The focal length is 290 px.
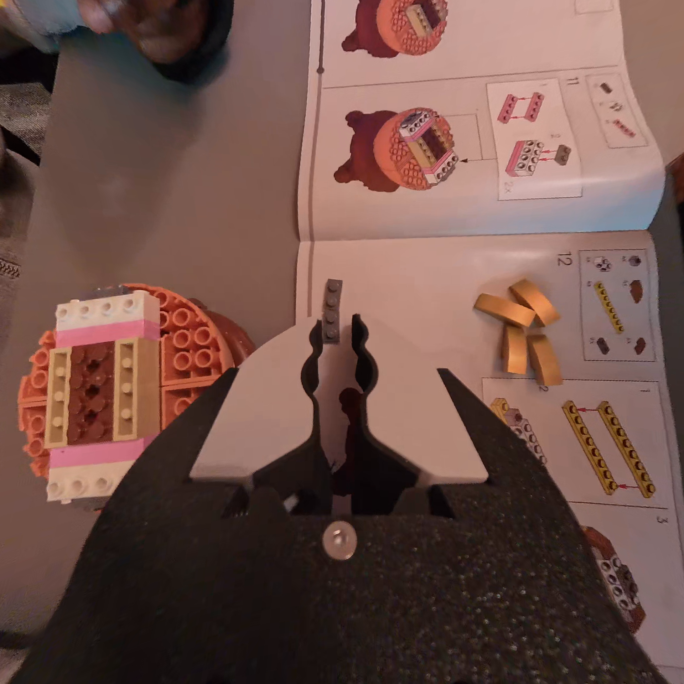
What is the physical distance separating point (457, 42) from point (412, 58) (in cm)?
2.7

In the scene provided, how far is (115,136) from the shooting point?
0.19 m

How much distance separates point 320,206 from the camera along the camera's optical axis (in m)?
0.16

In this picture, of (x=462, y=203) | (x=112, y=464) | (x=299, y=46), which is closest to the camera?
(x=112, y=464)

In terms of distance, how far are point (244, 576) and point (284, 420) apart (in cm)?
3.5

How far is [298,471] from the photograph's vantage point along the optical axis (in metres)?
0.07

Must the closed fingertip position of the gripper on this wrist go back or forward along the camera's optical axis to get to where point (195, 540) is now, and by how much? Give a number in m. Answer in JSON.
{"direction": "back", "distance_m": 0.094}

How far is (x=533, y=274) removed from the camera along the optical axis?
145 mm

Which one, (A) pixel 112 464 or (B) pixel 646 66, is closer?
(A) pixel 112 464

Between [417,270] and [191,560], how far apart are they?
144mm

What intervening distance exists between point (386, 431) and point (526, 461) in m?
0.03

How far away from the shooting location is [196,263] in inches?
6.59

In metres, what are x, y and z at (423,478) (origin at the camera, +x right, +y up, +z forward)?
(0.018, -0.030, 0.063)

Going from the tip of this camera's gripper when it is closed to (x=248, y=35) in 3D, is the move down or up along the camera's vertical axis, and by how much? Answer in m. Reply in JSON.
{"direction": "up", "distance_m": 0.188}

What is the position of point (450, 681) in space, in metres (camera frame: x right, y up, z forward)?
(0.014, -0.043, 0.036)

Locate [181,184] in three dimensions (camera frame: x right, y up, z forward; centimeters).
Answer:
(-9.8, 9.7, 17.6)

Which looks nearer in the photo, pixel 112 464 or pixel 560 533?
pixel 560 533

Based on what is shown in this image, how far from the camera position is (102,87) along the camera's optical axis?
7.57 inches

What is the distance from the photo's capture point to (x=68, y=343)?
0.10 m

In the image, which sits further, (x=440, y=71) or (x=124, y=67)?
(x=124, y=67)

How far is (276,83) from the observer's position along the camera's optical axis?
178mm

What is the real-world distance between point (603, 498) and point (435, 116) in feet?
0.69

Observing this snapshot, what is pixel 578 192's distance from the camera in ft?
0.46

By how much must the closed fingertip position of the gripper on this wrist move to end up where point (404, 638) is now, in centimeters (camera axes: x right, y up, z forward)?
(1.0, -5.1, -10.4)

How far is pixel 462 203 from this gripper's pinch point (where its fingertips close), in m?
0.09

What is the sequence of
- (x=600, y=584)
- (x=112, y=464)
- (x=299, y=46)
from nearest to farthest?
(x=600, y=584) < (x=112, y=464) < (x=299, y=46)

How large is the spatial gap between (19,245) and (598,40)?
0.39 metres
